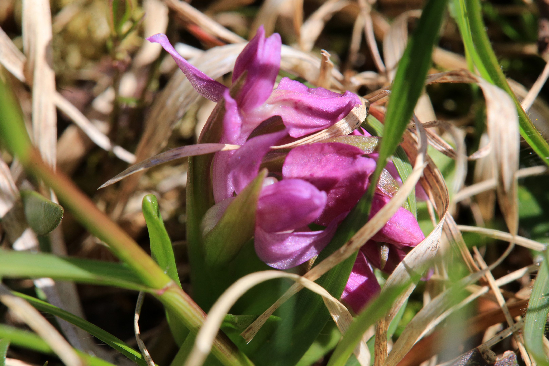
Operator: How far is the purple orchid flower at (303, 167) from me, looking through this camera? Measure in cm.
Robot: About 7.0 centimetres from the camera.
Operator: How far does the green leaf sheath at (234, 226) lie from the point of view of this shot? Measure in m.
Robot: I'd estimate 0.070 metres.
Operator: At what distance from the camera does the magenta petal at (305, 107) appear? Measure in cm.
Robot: About 7.3 centimetres.
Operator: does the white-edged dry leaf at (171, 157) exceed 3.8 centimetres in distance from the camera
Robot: yes
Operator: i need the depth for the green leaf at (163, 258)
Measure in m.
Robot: Looks like 0.070 metres.
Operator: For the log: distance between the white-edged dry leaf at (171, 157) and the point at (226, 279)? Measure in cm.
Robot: 2.0 centimetres or so.
